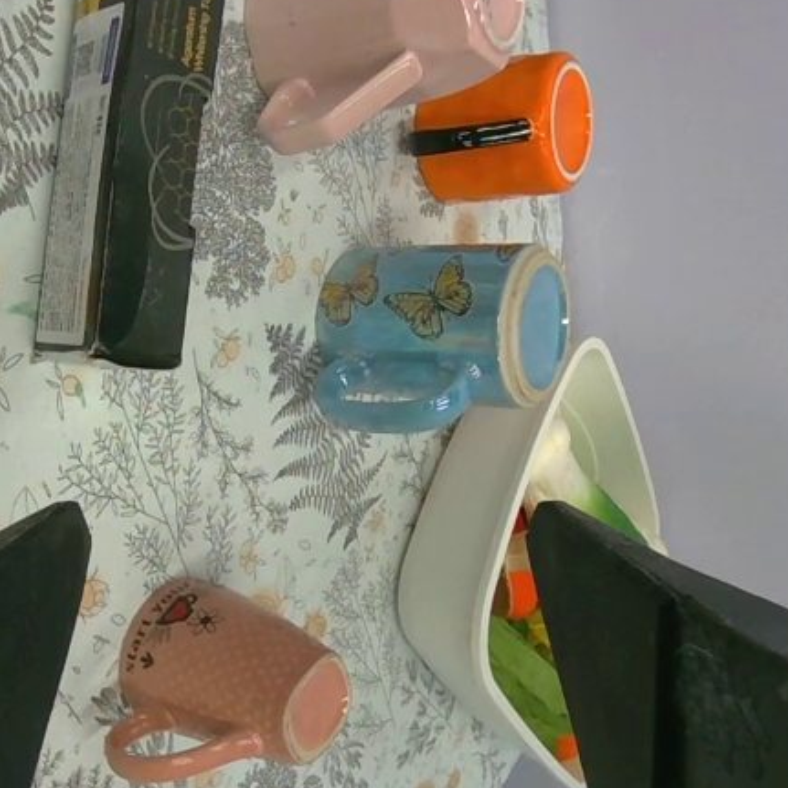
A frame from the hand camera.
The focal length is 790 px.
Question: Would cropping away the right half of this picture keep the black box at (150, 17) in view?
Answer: yes

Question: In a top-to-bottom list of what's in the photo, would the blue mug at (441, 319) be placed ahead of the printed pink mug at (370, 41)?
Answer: no

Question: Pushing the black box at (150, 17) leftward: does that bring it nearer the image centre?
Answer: no

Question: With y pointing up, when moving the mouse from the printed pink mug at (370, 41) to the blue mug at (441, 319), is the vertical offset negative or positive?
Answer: negative

